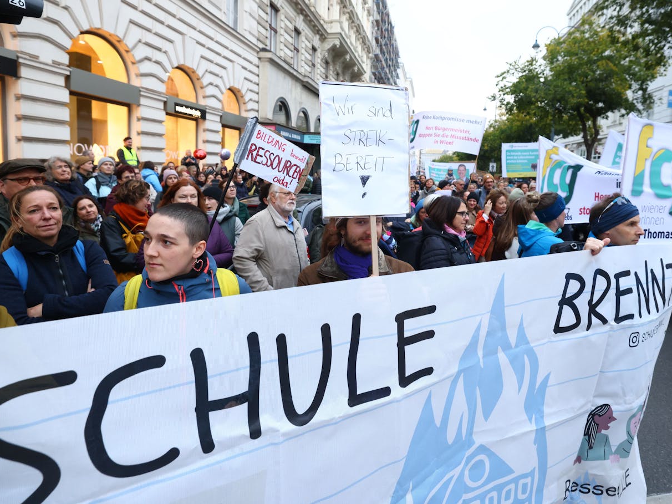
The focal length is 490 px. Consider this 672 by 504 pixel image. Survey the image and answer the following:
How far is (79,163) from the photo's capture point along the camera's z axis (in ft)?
24.1

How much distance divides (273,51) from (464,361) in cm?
2255

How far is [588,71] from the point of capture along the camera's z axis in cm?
2487

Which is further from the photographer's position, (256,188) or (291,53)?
(291,53)

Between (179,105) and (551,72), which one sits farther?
(551,72)

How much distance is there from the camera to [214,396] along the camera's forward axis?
1.37m

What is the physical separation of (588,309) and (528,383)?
51 centimetres

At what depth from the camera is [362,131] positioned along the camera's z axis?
221 cm

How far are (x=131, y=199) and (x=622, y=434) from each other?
12.1 ft

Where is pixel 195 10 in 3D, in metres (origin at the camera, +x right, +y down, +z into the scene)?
(-4.15, -7.19, 14.93)

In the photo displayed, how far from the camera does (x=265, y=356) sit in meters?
1.46

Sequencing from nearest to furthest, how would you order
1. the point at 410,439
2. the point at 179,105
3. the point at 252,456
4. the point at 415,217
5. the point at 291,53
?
the point at 252,456 → the point at 410,439 → the point at 415,217 → the point at 179,105 → the point at 291,53

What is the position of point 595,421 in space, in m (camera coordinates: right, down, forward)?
(1.23, 0.81, 2.26)

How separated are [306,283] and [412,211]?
7.57 m

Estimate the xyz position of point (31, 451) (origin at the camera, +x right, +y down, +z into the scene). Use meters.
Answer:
(-0.67, 0.44, 1.13)

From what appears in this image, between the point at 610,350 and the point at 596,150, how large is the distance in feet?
158

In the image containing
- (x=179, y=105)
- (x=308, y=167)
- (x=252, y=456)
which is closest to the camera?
(x=252, y=456)

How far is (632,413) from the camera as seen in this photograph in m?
2.34

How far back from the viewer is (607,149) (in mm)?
7187

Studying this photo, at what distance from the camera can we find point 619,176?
5681 mm

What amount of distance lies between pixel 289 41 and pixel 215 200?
20238 mm

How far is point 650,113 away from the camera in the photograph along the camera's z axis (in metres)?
33.2
